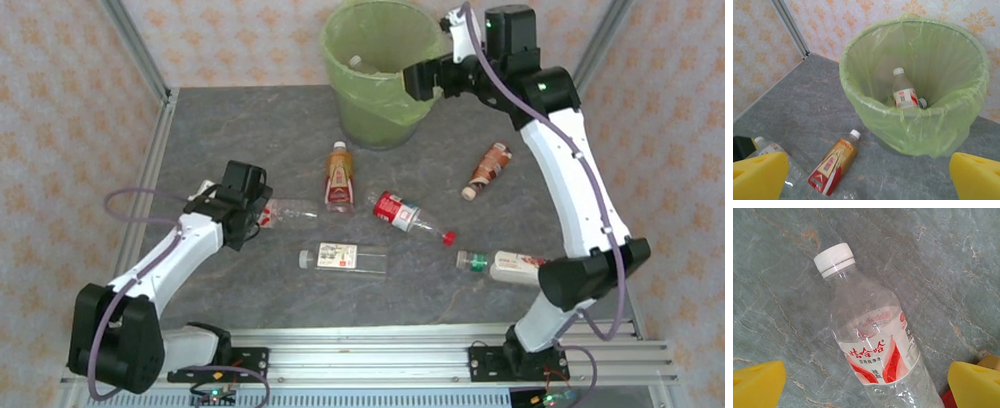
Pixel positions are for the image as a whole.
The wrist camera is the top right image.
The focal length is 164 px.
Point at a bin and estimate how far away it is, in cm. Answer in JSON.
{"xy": [858, 96], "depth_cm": 26.5}
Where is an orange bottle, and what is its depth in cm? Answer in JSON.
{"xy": [833, 164], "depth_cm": 42.1}
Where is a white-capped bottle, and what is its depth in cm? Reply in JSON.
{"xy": [904, 93], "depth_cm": 44.4}
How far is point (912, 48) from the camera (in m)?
0.416
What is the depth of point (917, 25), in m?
0.373
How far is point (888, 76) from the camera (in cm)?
48.6
